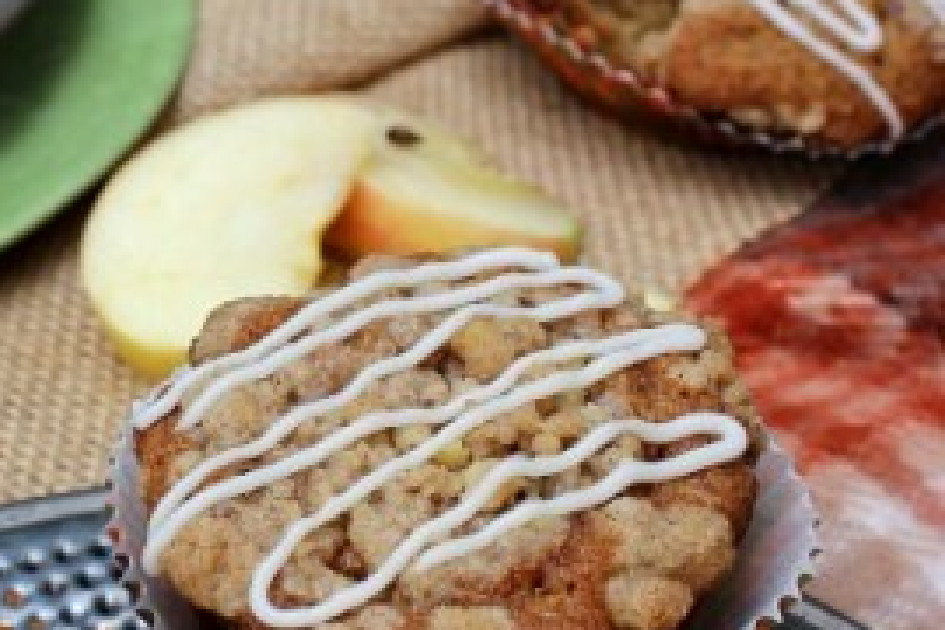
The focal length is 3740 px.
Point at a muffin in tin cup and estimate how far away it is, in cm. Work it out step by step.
Pixel: (456, 530)
Edge pixels: (120, 544), (806, 516)
Span in the image = √((806 − 120)² + (544 − 516)²) = 687 px
Physical span ≈ 7.6 cm
Depth = focal length × physical span / span in the image = 3740 × 7.6 / 687 = 41.4 cm
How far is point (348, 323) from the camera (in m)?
0.433
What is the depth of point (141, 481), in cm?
43.5
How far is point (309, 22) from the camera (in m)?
0.600
